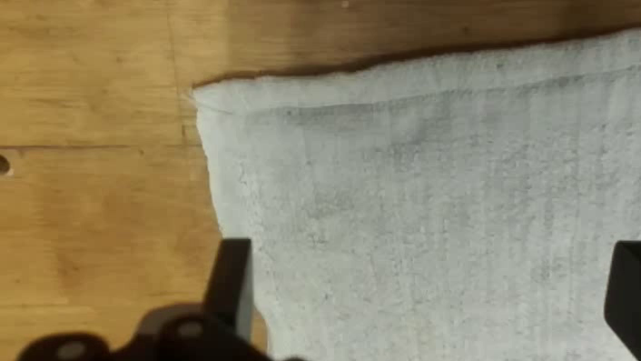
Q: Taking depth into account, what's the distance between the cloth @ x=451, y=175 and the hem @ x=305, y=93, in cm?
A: In the real scene, the cloth @ x=451, y=175 and the hem @ x=305, y=93 are separated by 6.6 centimetres, point to point.
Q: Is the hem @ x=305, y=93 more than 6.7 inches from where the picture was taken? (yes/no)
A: yes
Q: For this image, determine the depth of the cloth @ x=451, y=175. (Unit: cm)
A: Looking through the camera, the cloth @ x=451, y=175 is about 26.1 centimetres away.
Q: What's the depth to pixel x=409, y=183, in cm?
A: The z-distance from the camera to pixel x=409, y=183 is 26.3 centimetres.
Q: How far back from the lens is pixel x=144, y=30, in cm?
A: Relative to the camera, pixel x=144, y=30 sits at a depth of 24.4 centimetres.
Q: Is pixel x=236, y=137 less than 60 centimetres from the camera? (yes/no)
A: yes
